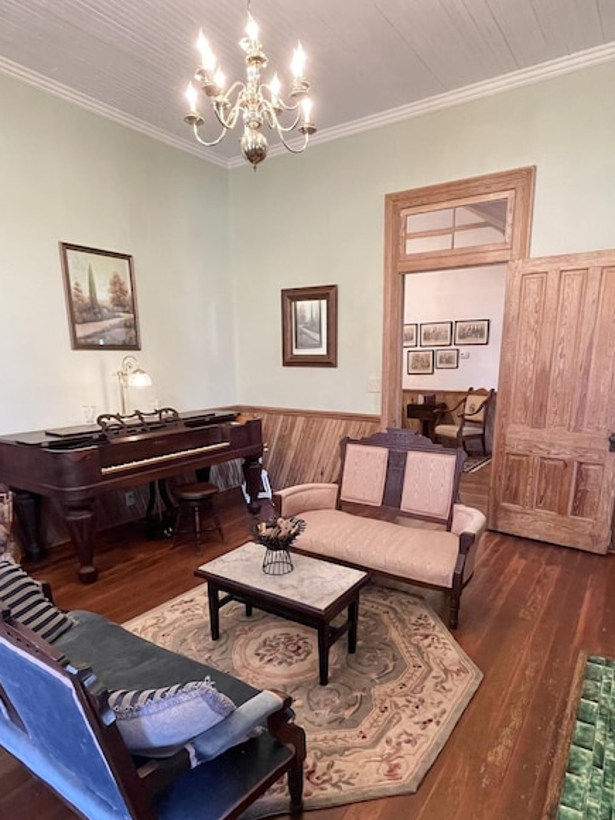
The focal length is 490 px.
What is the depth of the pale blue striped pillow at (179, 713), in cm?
111.2
